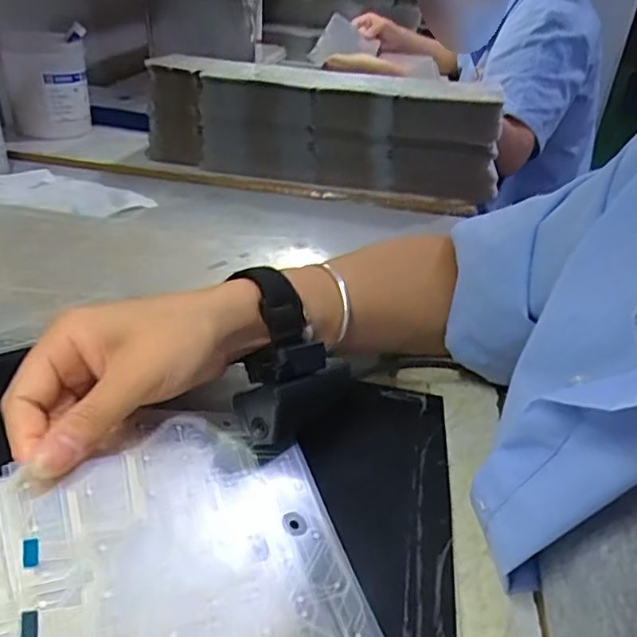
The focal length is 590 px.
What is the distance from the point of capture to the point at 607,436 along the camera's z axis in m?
0.23

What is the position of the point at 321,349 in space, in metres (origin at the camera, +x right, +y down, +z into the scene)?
(0.002, 0.018, 0.329)

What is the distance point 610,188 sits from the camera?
0.902ft

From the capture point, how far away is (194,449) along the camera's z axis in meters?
0.30

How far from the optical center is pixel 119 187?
0.65m

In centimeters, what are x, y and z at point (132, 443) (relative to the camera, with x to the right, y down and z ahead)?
(-9.0, 6.1, 28.5)

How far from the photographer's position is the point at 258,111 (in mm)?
692

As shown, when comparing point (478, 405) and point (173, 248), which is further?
point (173, 248)

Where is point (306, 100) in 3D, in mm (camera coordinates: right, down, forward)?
(-13, -246, 665)

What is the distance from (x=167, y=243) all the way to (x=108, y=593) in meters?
0.37

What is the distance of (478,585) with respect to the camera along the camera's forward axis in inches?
11.15

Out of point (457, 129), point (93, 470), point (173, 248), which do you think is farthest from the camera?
point (457, 129)

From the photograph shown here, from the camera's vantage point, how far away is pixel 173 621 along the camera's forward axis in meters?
0.23

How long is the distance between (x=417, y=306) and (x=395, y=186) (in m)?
0.34

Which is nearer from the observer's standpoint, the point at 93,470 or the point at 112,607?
the point at 112,607

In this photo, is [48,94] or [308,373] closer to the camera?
[308,373]

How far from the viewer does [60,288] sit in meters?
0.48

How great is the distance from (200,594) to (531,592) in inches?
6.12

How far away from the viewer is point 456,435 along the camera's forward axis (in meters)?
0.37

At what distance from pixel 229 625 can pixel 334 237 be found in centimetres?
42.3

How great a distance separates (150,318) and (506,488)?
0.19 m

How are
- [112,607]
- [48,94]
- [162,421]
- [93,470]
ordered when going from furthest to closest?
[48,94] → [162,421] → [93,470] → [112,607]

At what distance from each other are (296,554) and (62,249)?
1.218 ft
